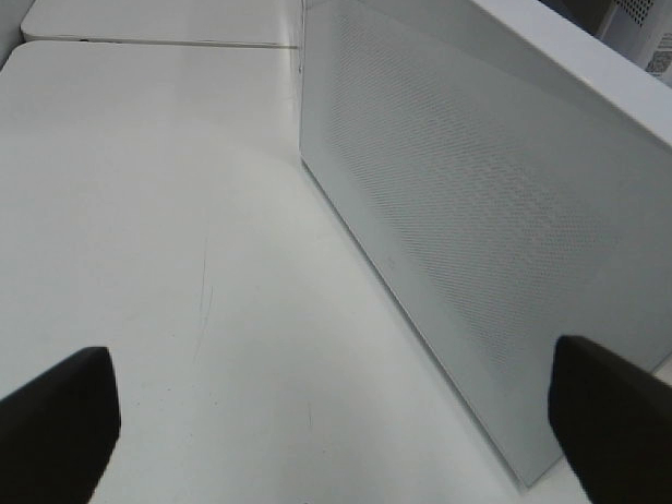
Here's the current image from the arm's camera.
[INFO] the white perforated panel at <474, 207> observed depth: 32 centimetres
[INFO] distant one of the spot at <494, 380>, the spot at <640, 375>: The spot at <494, 380>
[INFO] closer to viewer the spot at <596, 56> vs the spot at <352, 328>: The spot at <596, 56>
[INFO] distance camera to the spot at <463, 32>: 28 centimetres
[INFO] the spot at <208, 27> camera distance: 71 centimetres
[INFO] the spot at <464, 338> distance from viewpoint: 38 centimetres
